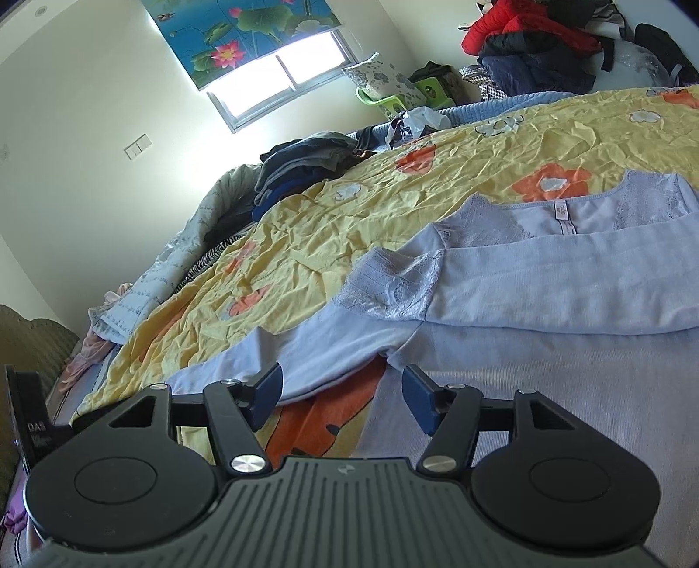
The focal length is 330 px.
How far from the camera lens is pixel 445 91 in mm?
1934

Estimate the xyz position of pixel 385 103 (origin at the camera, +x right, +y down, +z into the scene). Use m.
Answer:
(0.261, -1.189, 1.801)

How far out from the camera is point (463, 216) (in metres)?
0.312

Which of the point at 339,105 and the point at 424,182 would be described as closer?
the point at 424,182

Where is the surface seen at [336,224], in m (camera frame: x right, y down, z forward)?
(-0.013, -0.103, 0.488)

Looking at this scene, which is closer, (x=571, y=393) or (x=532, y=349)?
(x=571, y=393)

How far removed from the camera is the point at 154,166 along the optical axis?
1698 mm

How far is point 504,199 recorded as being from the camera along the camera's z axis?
1.036 feet

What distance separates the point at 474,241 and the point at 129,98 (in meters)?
2.258

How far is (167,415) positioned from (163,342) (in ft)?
1.819

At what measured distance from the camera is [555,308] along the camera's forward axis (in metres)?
0.175

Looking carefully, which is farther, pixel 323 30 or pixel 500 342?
pixel 323 30

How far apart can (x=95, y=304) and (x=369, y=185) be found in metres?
2.076

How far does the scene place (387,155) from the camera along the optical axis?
69.9cm

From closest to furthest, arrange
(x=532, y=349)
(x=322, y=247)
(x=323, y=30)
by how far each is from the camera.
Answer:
(x=532, y=349) < (x=322, y=247) < (x=323, y=30)

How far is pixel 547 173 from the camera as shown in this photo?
30.6 centimetres

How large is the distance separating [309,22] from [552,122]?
2.288 metres

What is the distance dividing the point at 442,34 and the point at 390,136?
1927 mm

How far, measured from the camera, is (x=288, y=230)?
0.592 m

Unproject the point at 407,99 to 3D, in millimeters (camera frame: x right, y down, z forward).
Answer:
(416, -1269, 1848)

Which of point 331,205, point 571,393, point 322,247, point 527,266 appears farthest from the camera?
point 331,205

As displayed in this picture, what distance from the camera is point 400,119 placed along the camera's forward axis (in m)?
0.783

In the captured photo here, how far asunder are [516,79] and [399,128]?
767 mm
